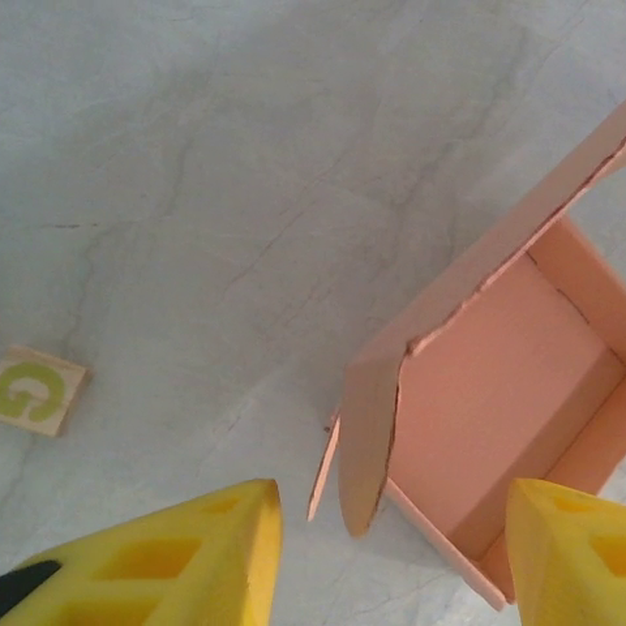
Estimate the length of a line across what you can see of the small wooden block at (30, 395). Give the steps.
True span ≈ 2.9 cm
Opposite edges: (20, 426), (45, 354)
Span in the image = √((45 - 20)² + (426 - 354)²) = 76 px
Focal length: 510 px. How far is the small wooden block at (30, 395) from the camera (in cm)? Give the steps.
Distance from the camera = focal length · true span / span in the image = 510 · 2.9 / 76 = 19.5 cm
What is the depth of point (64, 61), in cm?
24.0
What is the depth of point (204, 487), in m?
0.223
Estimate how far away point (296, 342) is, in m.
0.245
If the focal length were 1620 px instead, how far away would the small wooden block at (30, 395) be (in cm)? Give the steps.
Distance from the camera = focal length · true span / span in the image = 1620 · 2.9 / 76 = 61.8 cm
